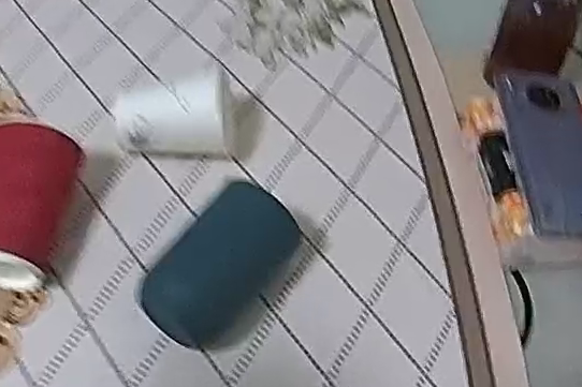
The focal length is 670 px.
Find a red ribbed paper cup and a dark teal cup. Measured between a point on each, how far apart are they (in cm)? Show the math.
Red ribbed paper cup: at (20, 204), depth: about 45.9 cm
Dark teal cup: at (221, 265), depth: about 42.6 cm
Difference across the image: about 15.0 cm
Depth difference = 45.9 - 42.6 = 3.3 cm
Distance = sqrt(difference across the image^2 + depth difference^2) = sqrt(15.0^2 + 3.3^2) = 15.4 cm
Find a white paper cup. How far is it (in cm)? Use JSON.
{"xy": [176, 115], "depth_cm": 50.0}
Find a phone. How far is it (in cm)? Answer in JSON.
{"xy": [554, 172], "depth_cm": 44.1}
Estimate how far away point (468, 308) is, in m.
0.465
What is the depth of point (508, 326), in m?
0.455
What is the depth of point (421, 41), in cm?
60.5
